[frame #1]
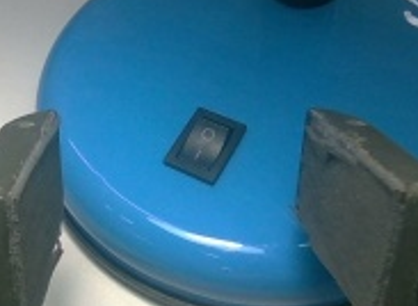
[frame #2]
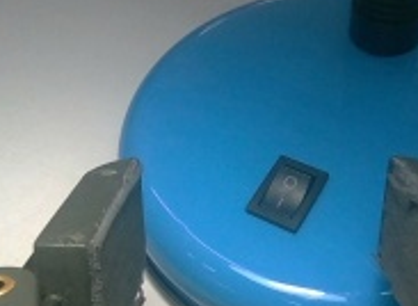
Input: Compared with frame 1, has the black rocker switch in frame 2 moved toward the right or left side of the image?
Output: Right
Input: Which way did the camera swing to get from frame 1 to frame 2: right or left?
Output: Left
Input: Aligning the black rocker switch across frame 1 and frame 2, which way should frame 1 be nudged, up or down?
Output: Down
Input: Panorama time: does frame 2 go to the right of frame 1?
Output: No
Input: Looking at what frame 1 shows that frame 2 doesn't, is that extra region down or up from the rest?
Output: Down
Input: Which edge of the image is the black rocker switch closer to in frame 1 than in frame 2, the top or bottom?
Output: Top
